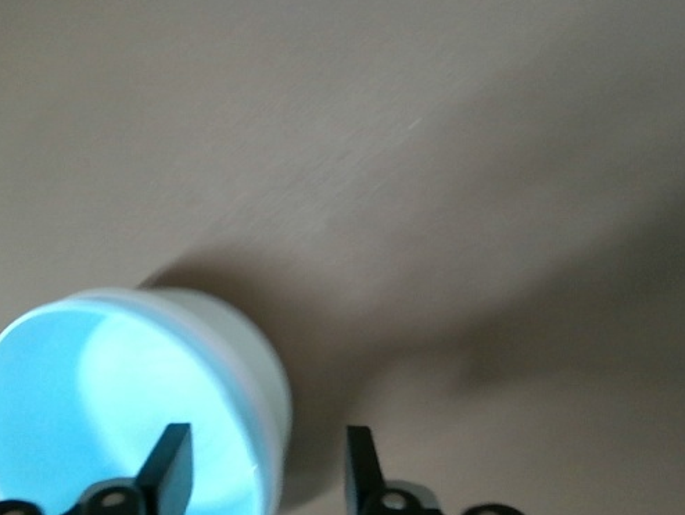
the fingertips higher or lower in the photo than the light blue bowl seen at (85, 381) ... lower
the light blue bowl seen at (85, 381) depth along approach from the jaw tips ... 68 mm
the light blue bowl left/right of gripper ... left
